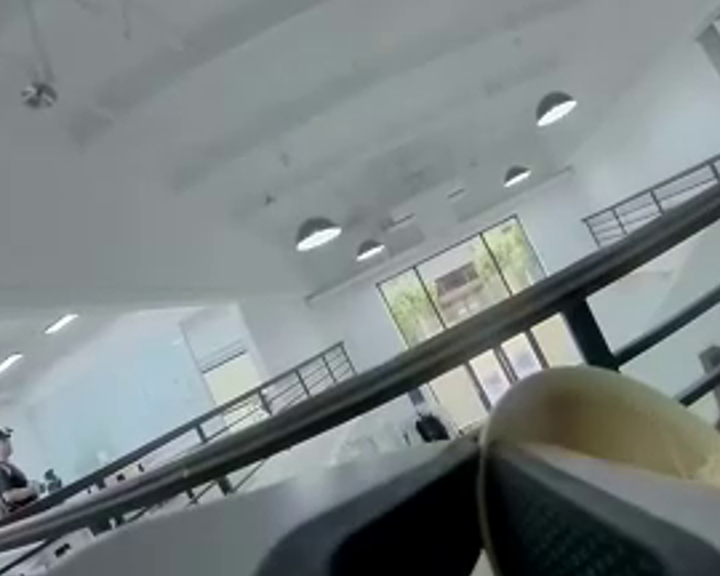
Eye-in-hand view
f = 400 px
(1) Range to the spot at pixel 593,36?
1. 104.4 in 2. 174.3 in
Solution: 2.
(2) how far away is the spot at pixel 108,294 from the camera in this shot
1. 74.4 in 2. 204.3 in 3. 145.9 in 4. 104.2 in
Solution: 3.
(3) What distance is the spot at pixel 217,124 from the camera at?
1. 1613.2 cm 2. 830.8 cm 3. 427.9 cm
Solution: 3.
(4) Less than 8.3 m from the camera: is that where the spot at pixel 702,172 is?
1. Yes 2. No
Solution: 1.
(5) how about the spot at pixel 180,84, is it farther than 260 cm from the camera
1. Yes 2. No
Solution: 1.
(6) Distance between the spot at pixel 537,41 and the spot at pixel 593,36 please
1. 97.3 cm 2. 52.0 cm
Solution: 1.
